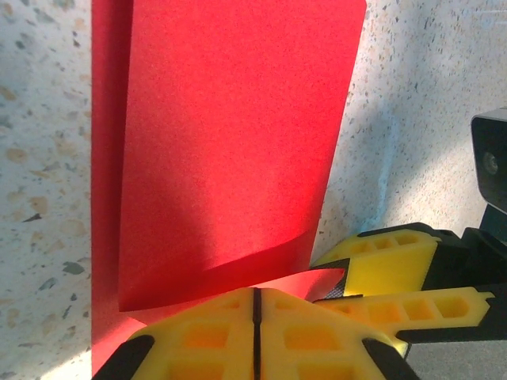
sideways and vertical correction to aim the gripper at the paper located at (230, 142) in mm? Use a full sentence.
Relative to where the gripper currently aims, the paper located at (230, 142) lies 9 mm left and 42 mm up.
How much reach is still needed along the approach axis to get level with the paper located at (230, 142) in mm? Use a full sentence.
The gripper's remaining advance to be level with the paper located at (230, 142) is 25 mm.
